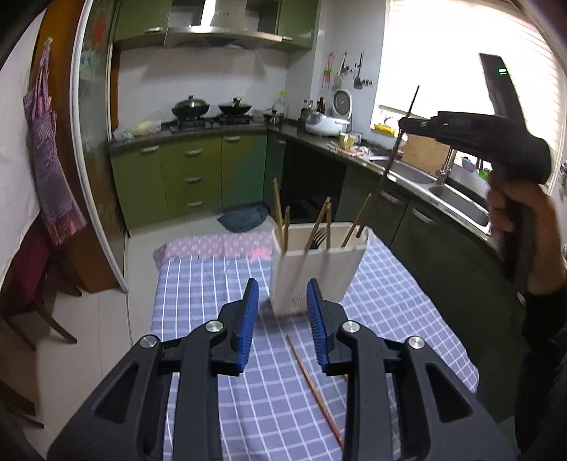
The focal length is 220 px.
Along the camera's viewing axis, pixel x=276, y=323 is 36.5 centimeters out.
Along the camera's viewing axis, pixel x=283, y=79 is 197.2 centimeters out.
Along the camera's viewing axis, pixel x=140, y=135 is 132.0 centimeters out.
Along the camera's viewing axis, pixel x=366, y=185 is 102.2 centimeters out.
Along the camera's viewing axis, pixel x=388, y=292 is 44.6 centimeters out.
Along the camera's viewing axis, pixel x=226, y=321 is 8.6 centimeters out.
